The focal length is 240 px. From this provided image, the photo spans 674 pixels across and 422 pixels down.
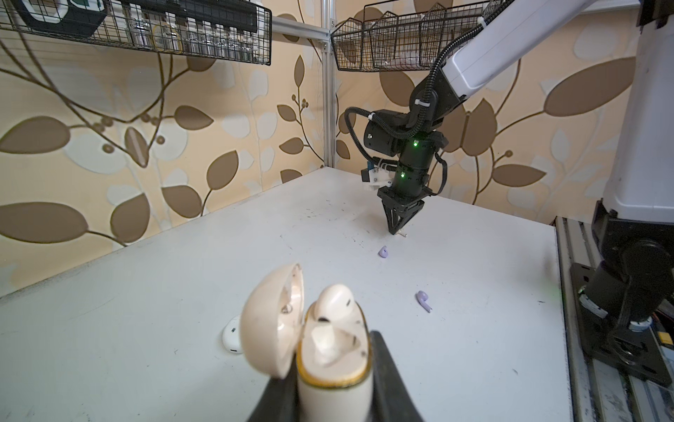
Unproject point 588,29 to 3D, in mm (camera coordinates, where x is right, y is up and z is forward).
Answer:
(497, 334, 462)

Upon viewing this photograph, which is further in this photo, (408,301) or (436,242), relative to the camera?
(436,242)

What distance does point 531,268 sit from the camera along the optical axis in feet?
1.393

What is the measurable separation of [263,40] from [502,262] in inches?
24.06

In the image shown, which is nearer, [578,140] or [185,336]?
[185,336]

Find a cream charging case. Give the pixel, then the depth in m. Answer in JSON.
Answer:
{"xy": [336, 350], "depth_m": 0.065}

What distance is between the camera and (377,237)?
1.663 ft

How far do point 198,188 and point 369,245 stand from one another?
1.491 feet

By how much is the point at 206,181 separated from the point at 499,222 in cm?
73.8

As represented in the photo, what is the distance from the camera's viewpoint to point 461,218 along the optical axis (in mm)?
575

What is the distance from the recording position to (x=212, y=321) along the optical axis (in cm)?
33.3

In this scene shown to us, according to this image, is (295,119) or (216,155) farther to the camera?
(295,119)

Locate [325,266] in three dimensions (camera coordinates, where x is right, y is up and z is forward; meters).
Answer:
(-0.021, -0.094, 0.432)

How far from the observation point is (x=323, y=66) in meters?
0.829

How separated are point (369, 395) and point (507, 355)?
1.082ft

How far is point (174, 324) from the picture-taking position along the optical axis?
329mm

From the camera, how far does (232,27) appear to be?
0.416 metres

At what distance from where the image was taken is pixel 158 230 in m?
0.552
